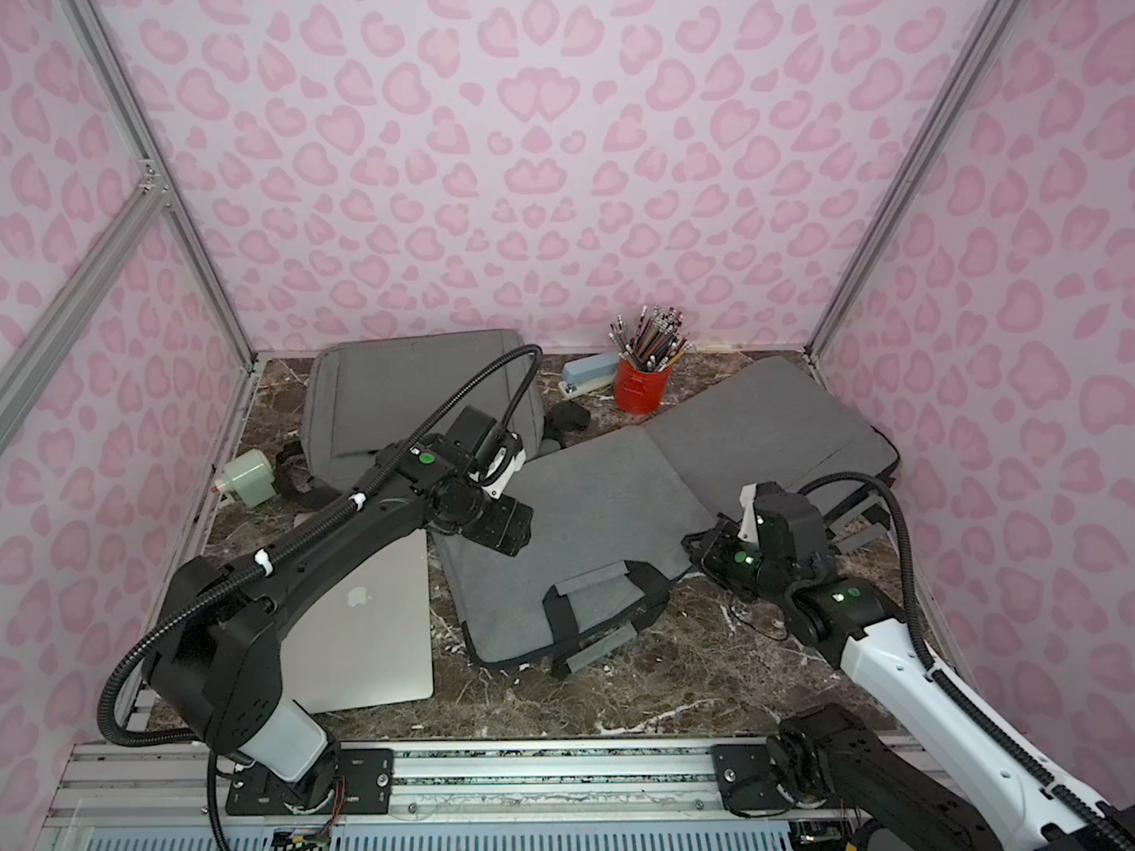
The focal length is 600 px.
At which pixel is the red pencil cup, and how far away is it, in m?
(637, 392), 1.084 m
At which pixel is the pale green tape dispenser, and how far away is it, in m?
(248, 475), 0.961 m
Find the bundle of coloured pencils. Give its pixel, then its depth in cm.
(657, 340), 104.5 cm
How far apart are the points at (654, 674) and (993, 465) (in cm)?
56.4
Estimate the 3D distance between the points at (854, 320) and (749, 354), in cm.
19.8
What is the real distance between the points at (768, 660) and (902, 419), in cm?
50.1
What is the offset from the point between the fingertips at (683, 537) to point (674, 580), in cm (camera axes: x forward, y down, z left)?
-2.6, 5.3, 2.0
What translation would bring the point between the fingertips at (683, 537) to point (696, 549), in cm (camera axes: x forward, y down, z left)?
-9.5, -0.7, 1.2
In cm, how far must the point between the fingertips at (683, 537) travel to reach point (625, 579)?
10.1
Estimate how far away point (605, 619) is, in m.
0.811
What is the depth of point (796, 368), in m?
1.196
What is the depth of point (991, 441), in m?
0.852
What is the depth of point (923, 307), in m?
0.975
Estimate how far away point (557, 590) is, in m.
0.839
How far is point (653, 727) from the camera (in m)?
0.792
